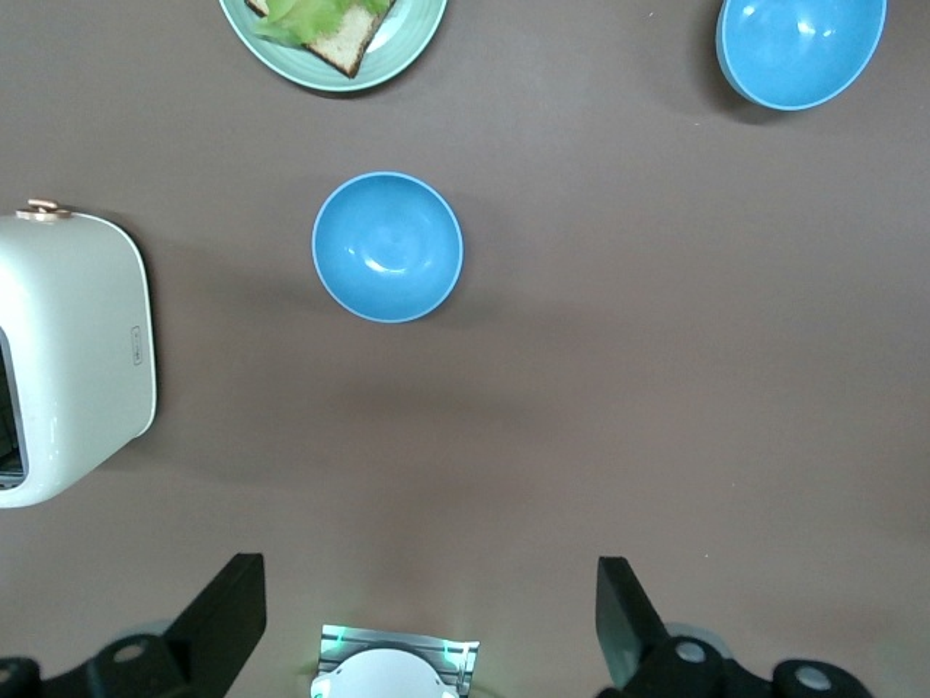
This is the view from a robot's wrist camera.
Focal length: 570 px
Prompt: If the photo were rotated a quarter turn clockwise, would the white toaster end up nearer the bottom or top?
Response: top

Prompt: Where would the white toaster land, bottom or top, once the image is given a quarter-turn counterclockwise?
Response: bottom

